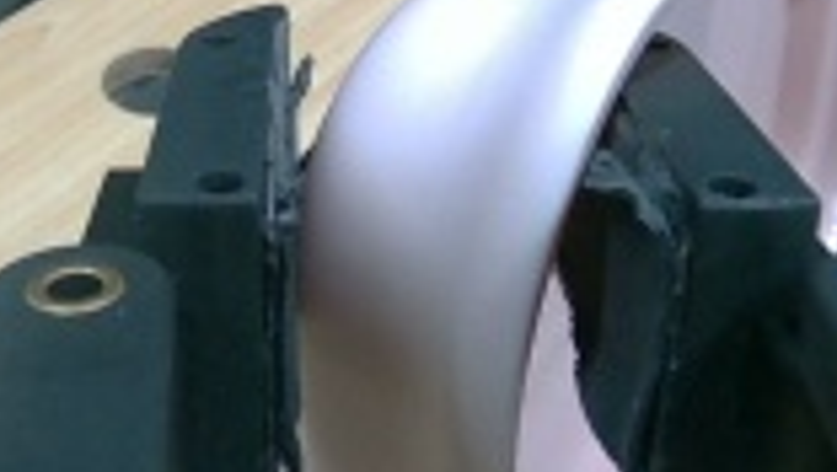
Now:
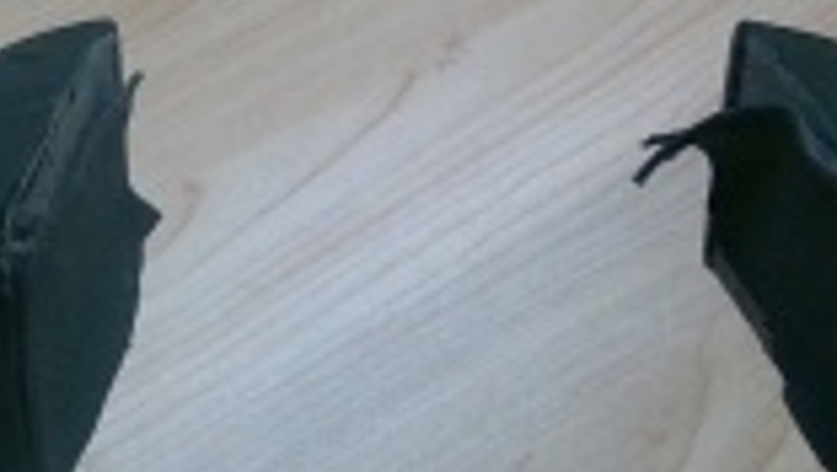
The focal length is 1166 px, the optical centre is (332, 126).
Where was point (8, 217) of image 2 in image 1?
on the gripper
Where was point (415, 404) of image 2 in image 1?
out of view
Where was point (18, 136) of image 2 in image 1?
on the gripper
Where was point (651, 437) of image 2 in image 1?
out of view
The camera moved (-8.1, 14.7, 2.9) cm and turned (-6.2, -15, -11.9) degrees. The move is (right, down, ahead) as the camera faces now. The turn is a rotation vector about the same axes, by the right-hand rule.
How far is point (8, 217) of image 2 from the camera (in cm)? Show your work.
Match in image 1: it moves with the camera, so can't triangulate
Depth ≈ 7.7 cm
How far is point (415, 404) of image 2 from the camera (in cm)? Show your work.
Match in image 1: out of view, so can't triangulate
Depth ≈ 23.5 cm
